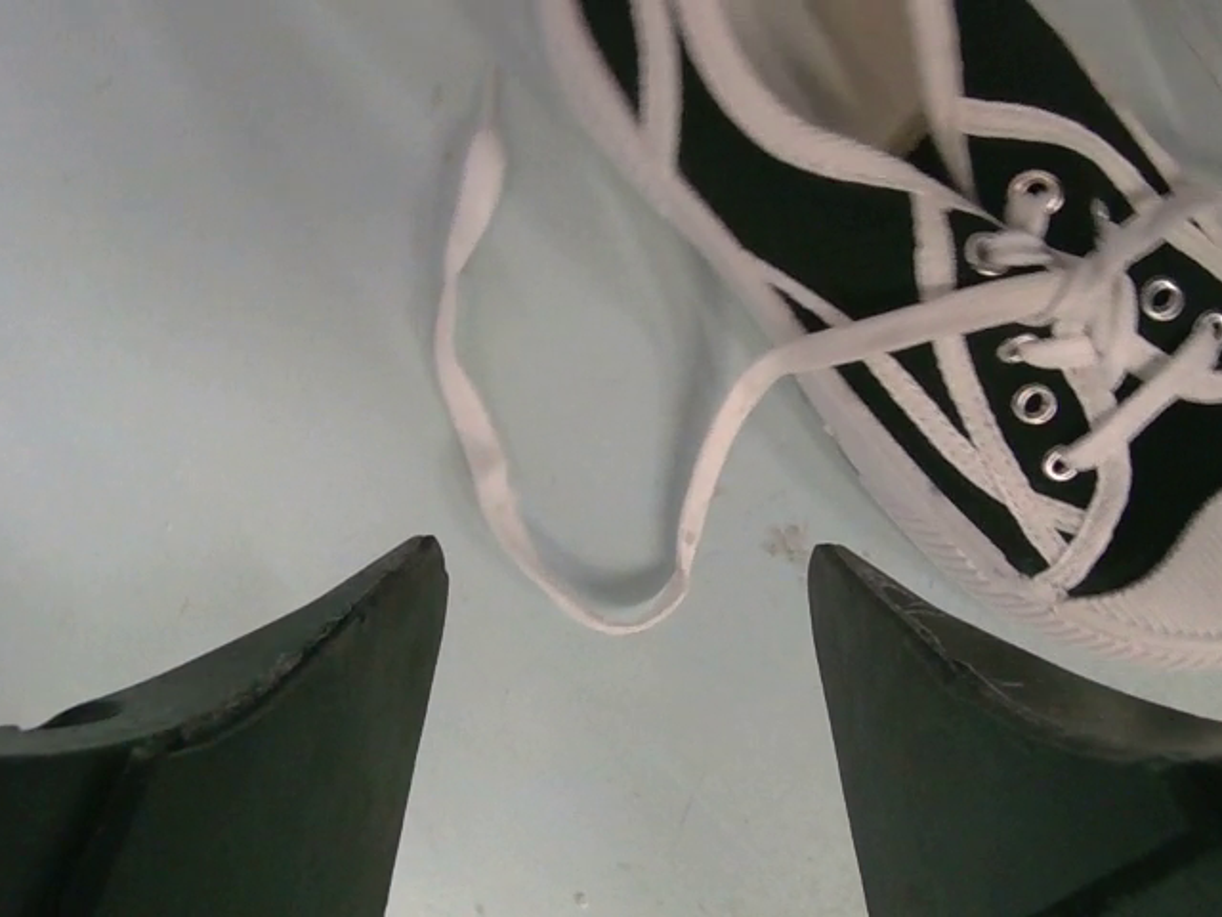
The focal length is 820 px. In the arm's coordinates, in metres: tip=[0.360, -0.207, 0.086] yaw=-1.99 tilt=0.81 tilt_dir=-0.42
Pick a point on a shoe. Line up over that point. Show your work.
Shoe: pixel (1089, 425)
Going straight down, the gripper lands at: (624, 505)
Offset right in the picture ≈ 0.101 m
Offset up in the picture ≈ 0.023 m
Picture right, in the arm's axes = (cos(yaw), sin(yaw)) = (cos(-1.99), sin(-1.99)) = (-0.407, -0.913)
Picture up, in the arm's axes = (-sin(yaw), cos(yaw)) = (0.913, -0.407)
Move = offset right × picture right + offset up × picture up = 0.101 × (-0.407, -0.913) + 0.023 × (0.913, -0.407) = (-0.020, -0.102) m
New position = tip + move = (0.360, -0.207) + (-0.020, -0.102) = (0.340, -0.309) m
Length of the move = √((-0.020)² + (-0.102)²) = 0.104 m
Lined up already (within 0.02 m)? 0.104 ≥ 0.02, so no
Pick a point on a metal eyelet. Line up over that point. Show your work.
Metal eyelet: pixel (1163, 295)
Going straight down, the gripper lands at: (624, 505)
Offset right in the picture ≈ 0.114 m
Offset up in the picture ≈ 0.051 m
Picture right, in the arm's axes = (cos(yaw), sin(yaw)) = (cos(-1.99), sin(-1.99)) = (-0.407, -0.913)
Picture up, in the arm's axes = (-sin(yaw), cos(yaw)) = (0.913, -0.407)
Move = offset right × picture right + offset up × picture up = 0.114 × (-0.407, -0.913) + 0.051 × (0.913, -0.407) = (0.000, -0.125) m
New position = tip + move = (0.360, -0.207) + (0.000, -0.125) = (0.360, -0.332) m
Length of the move = √(0.000² + (-0.125)²) = 0.125 m
Lined up already (within 0.02 m)? 0.125 ≥ 0.02, so no
